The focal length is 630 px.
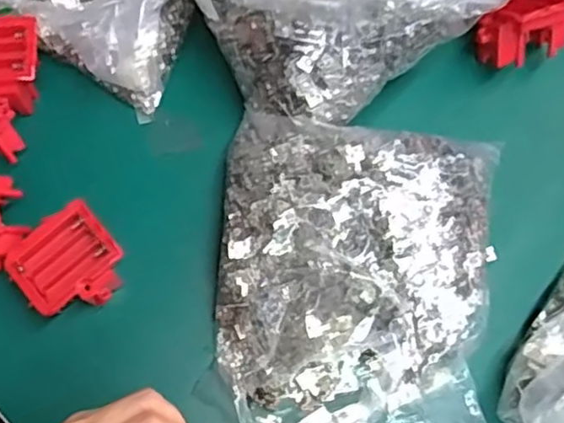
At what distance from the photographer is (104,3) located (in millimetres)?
412

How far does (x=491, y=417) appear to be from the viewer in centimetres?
42.3

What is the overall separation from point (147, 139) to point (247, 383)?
19.3cm

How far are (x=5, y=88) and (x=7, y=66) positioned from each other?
1.6 centimetres

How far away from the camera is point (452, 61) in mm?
534

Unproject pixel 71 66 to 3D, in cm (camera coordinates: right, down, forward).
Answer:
(-15.6, -10.5, 47.3)

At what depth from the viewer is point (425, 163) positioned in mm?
444

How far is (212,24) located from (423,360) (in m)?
0.268

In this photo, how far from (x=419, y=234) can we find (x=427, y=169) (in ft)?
0.145

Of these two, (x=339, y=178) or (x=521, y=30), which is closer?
(x=339, y=178)

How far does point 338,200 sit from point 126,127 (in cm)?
16.7

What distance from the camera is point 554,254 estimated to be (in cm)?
48.5

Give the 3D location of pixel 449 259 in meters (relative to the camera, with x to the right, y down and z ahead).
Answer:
(0.106, 0.034, 0.431)

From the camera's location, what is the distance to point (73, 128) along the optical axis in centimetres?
46.7

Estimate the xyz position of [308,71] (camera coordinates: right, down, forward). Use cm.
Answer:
(1.4, -8.8, 44.2)

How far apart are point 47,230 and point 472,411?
0.975ft

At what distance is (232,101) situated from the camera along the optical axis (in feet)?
1.565

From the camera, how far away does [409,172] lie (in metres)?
0.436

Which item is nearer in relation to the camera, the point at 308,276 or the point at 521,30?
the point at 308,276

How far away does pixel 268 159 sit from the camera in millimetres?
434
